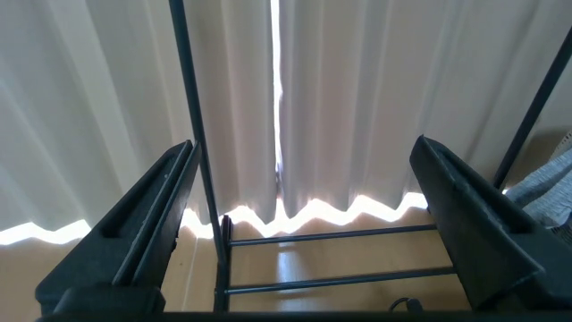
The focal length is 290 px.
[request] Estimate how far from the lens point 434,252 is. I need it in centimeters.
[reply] ~92.2 cm
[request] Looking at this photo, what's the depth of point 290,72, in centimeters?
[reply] ~72.6 cm
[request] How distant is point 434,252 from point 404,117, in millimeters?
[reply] ~443 mm
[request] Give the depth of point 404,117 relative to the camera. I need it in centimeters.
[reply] ~84.3 cm
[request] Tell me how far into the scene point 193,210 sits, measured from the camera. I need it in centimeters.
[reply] ~99.9 cm
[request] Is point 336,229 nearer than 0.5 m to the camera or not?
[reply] No
